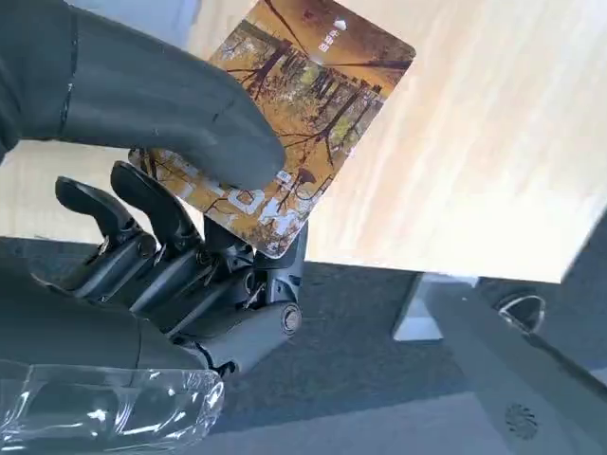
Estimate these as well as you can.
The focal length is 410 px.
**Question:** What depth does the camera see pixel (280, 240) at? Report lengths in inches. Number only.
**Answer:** 5.5

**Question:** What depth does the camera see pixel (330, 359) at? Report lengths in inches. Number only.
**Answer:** 54.6

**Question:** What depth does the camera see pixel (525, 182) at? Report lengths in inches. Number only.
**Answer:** 14.9

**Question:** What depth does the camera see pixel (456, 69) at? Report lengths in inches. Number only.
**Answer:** 11.6

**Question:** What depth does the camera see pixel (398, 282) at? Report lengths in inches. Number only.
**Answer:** 54.0

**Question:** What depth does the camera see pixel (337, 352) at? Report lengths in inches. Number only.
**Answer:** 54.3

